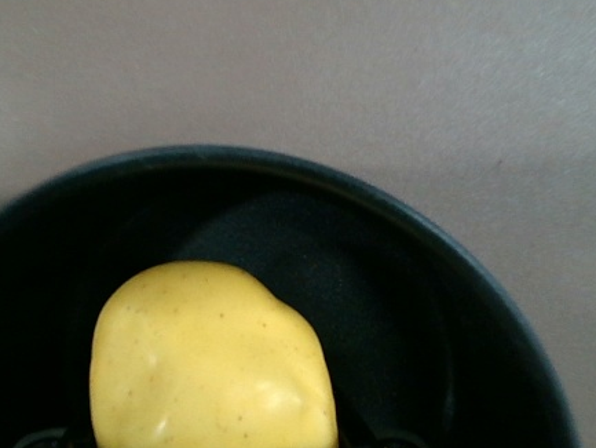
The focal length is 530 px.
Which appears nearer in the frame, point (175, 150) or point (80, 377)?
point (175, 150)

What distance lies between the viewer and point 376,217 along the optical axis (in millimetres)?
171

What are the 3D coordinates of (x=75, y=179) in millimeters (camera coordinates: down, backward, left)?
(-11, -128, 56)

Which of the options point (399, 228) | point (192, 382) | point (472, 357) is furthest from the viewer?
point (472, 357)

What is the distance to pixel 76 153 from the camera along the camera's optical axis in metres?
0.205

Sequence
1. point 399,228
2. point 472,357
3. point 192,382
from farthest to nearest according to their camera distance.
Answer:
point 472,357 > point 399,228 > point 192,382

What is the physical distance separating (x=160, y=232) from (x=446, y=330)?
0.112 m

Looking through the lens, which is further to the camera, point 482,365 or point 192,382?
point 482,365

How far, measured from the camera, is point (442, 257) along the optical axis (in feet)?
0.532

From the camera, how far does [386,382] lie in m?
0.207

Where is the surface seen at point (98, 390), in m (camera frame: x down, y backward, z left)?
(0.038, -0.119, 0.045)

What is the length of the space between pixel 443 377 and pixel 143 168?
139 mm

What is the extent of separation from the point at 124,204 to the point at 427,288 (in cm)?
11.3

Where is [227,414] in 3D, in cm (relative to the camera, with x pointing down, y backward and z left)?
(3.9, -11.1, 1.5)

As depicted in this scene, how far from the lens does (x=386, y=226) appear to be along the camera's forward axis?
0.608 feet

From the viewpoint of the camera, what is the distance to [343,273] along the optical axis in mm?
203

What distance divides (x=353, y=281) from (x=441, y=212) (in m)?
0.041

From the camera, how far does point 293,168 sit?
0.135 meters

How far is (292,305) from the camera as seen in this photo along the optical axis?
206 mm

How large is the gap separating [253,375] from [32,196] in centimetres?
7.5

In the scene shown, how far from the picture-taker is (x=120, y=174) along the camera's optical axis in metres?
0.124

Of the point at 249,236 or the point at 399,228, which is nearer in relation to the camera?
the point at 399,228

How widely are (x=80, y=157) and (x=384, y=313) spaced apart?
0.437 ft
